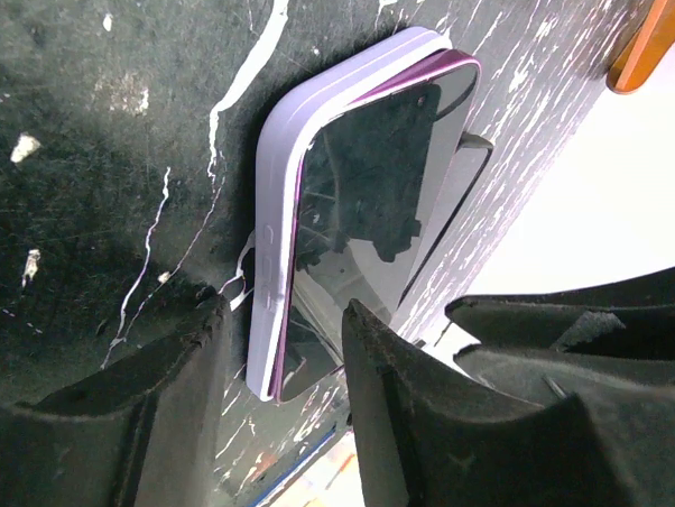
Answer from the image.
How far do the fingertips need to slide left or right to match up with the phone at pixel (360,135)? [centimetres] 2.0 cm to the right
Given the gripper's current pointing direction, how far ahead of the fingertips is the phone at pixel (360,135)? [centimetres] about 1.8 cm
